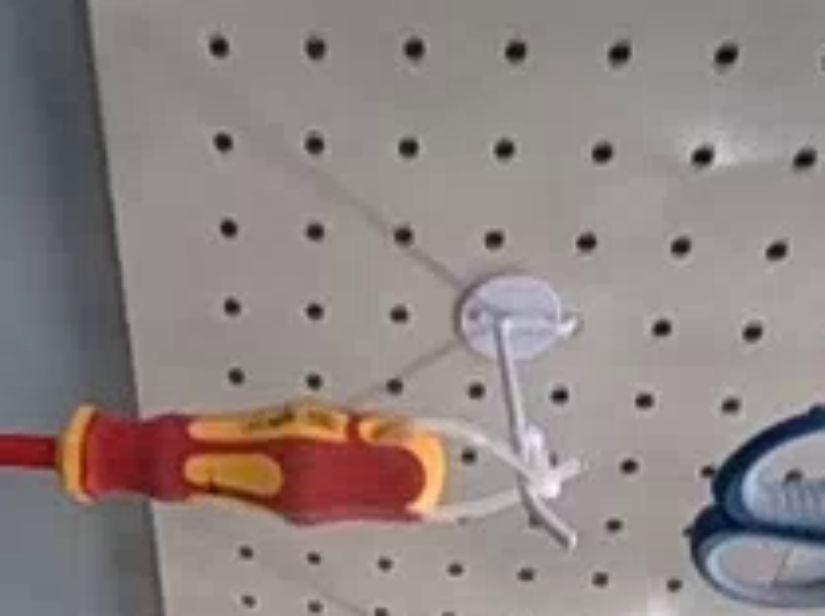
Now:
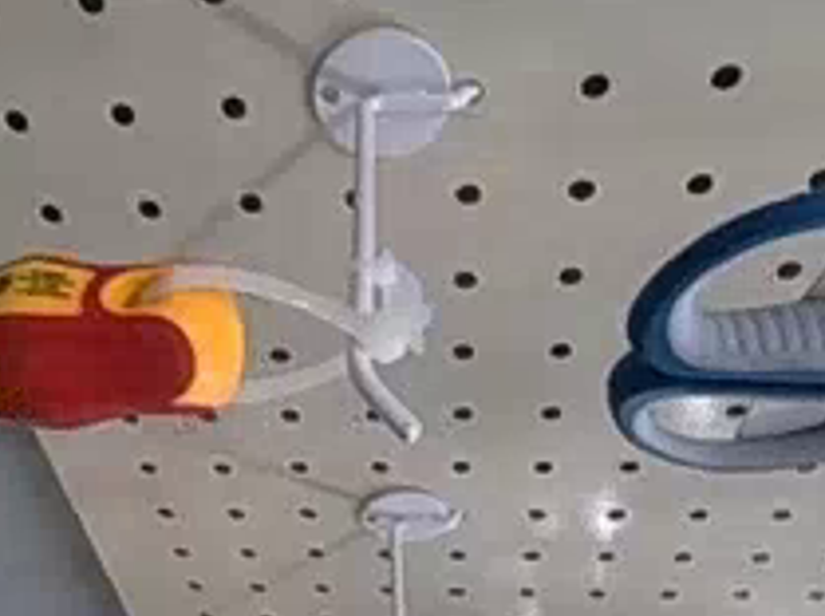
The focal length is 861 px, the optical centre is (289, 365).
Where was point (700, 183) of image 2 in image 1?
[731, 405]
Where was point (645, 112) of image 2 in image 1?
[694, 350]
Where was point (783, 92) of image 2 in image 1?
[791, 346]
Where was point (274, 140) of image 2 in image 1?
[424, 341]
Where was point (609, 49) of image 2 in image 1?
[674, 304]
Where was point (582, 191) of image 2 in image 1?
[644, 402]
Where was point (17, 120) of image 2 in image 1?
[233, 306]
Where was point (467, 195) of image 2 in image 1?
[559, 397]
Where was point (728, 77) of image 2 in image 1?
[754, 332]
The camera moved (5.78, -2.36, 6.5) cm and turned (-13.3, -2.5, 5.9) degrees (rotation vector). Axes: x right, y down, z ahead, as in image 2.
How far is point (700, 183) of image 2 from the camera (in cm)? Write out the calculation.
In image 1: (731, 405)
Lens distortion: small
Corrected for the turn = (731, 405) rotated by (13.3, 2.5, -5.9) degrees = (782, 152)
Shift in x = 782 - 700 = 82 px
Pixels from centre = 782 - 289 = 493 px
Depth = (focal length * move right - pixels from centre * move ahead) / shift = (861 * 5.78 - 493 * 6.5) / 82 = (4976.58 - 3204.5) / 82 = 1772.08 / 82 = 21.6 cm
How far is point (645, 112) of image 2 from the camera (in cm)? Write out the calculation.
In image 1: (694, 350)
Lens distortion: small
Corrected for the turn = (694, 350) rotated by (13.3, 2.5, -5.9) degrees = (743, 96)
Shift in x = 743 - 645 = 98 px
Pixels from centre = 743 - 289 = 454 px
Depth = (focal length * move right - pixels from centre * move ahead) / shift = (861 * 5.78 - 454 * 6.5) / 98 = (4976.58 - 2951) / 98 = 2025.58 / 98 = 20.7 cm
